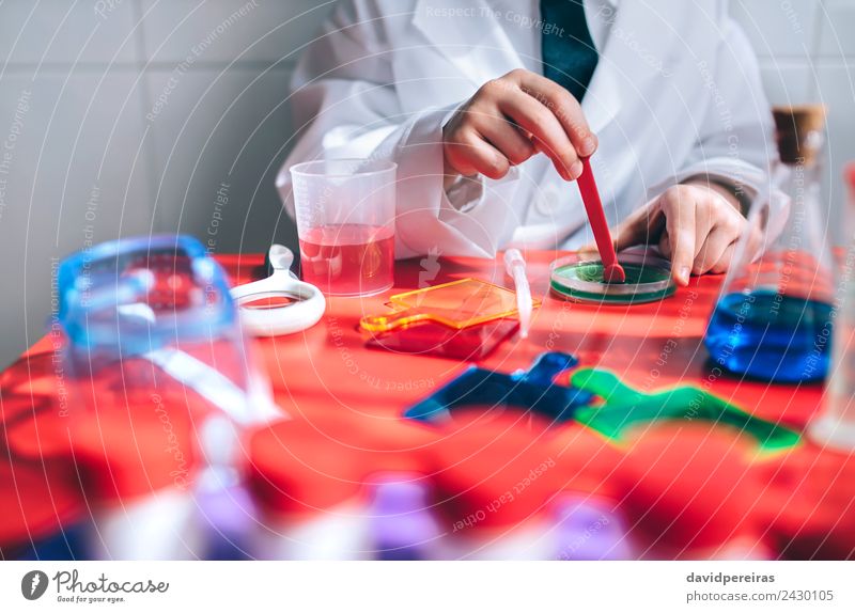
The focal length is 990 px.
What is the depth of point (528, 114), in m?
0.651
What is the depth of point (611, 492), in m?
0.506
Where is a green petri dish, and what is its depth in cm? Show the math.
Position in the image: (601, 292)
Edge pixels: (550, 279), (672, 280)
Size in the image = √((672 - 550)² + (280 - 279)²) = 122 px
True size ≈ 8.4 cm
Distance = focal length · true size / size in the image = 990 · 8.4 / 122 = 68.2 cm
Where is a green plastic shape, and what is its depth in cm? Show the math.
Position in the image: (669, 407)
Edge pixels: (571, 381), (797, 433)
Size in the image = √((797 - 571)² + (433 - 381)²) = 232 px
True size ≈ 12.8 cm
Distance = focal length · true size / size in the image = 990 · 12.8 / 232 = 54.6 cm
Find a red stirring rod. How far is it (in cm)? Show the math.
Position in the image: (600, 224)
Edge pixels: (581, 158), (616, 282)
Size in the image = √((616 - 581)² + (282 - 158)²) = 129 px
True size ≈ 9.0 cm
Distance = focal length · true size / size in the image = 990 · 9.0 / 129 = 69.1 cm
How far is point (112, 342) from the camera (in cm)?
60.9
